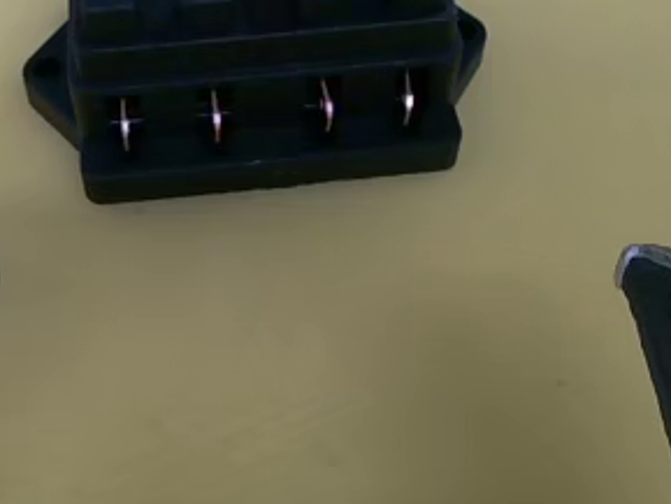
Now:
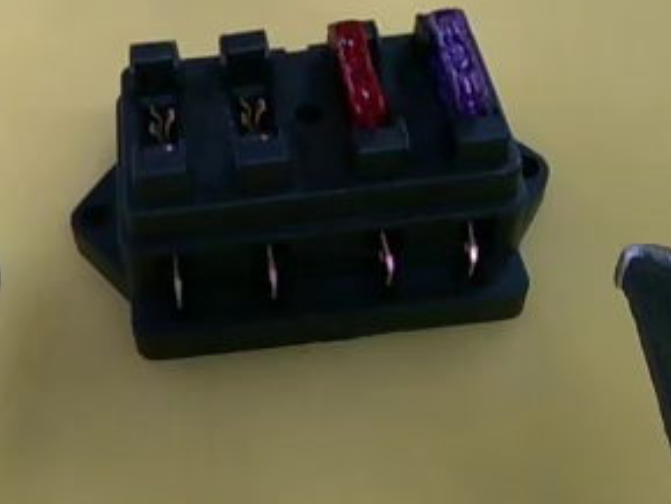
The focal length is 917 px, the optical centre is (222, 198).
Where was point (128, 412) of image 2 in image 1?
[75, 250]
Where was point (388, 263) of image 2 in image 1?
[328, 110]
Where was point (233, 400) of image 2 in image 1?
[176, 241]
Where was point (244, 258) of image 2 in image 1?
[189, 104]
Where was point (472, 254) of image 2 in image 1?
[408, 102]
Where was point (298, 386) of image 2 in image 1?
[239, 229]
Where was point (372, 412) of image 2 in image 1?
[309, 253]
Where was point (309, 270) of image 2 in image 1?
[253, 118]
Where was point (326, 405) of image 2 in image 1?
[265, 246]
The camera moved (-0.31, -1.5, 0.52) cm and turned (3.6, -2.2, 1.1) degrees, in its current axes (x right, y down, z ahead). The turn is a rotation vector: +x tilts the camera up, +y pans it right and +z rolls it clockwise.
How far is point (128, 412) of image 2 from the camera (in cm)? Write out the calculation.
Match in image 1: (75, 250)
Lens distortion: small
Corrected for the turn = (75, 250) rotated by (-3.6, 2.2, -1.1) degrees = (112, 310)
Shift in y = 310 − 412 = -102 px
Pixels from centre = 310 − 198 = 112 px
Depth = (focal length × move down − pixels from centre × move ahead) / shift = (917 × (-1.5) − 112 × 0.52) / (-102) = (-1375.5 − 58.24) / (-102) = -1433.74 / (-102) = 14.1 cm
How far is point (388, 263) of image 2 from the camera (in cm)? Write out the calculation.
Match in image 1: (328, 110)
Lens distortion: small
Corrected for the turn = (328, 110) rotated by (-3.6, 2.2, -1.1) degrees = (362, 165)
Shift in y = 165 − 263 = -98 px
Pixels from centre = 165 − 198 = -33 px
Depth = (focal length × move down − pixels from centre × move ahead) / shift = (917 × (-1.5) − (-33) × 0.52) / (-98) = (-1375.5 − (-17.16)) / (-98) = -1358.34 / (-98) = 13.9 cm
